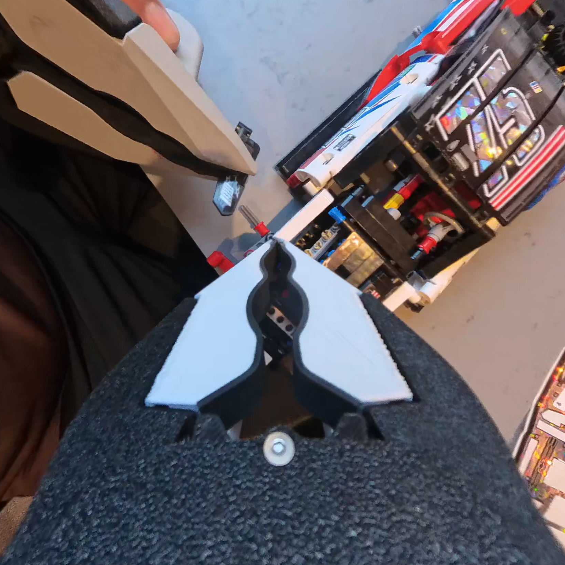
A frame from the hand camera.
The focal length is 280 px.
Question: Under 10 cm from the camera, the red-tipped axle located at x=253, y=220?
Answer: Nope

Question: Which object lies further away from the lens, the grey table located at x=308, y=32 or the car located at x=451, y=163?
Answer: Looking at the grey table located at x=308, y=32 and the car located at x=451, y=163, the one further back is the grey table.

Question: how far behind pixel x=180, y=17, depth-wise, is pixel x=487, y=301?
Answer: Relative to the camera, pixel x=487, y=301 is deeper than pixel x=180, y=17 by 9.5 cm.

Question: how far the car located at x=451, y=163 from the red-tipped axle located at x=253, y=220
Answer: Measured point to point, the car located at x=451, y=163 and the red-tipped axle located at x=253, y=220 are 11.2 cm apart.

Question: Could you estimate how far pixel x=364, y=245 is from the camera?
Answer: The camera's distance to pixel x=364, y=245 comes out to 14.5 cm.

Question: Figure out whether pixel x=549, y=364 or pixel x=177, y=224 is nearer the camera.
Answer: Comparing pixel x=177, y=224 and pixel x=549, y=364, the smaller distance from the camera belongs to pixel x=549, y=364.

